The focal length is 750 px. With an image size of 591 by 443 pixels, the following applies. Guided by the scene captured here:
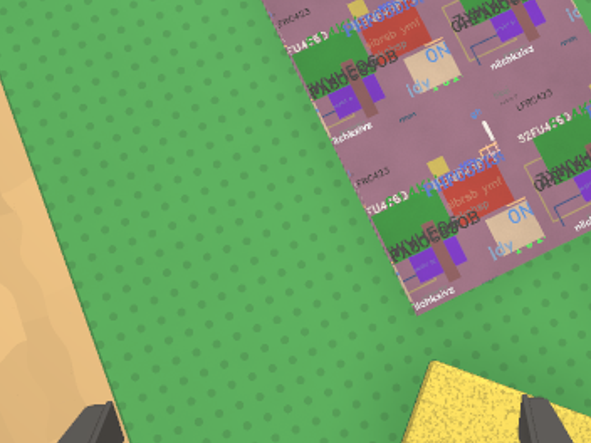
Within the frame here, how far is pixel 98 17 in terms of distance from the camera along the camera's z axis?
414 millimetres

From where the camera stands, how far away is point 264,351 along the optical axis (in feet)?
1.25

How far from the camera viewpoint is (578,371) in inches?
14.20

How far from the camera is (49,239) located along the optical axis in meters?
1.15

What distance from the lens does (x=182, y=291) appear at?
0.39 m

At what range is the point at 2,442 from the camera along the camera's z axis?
1.11m

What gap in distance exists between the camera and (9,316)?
1.14 m

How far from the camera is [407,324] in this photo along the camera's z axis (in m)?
0.37
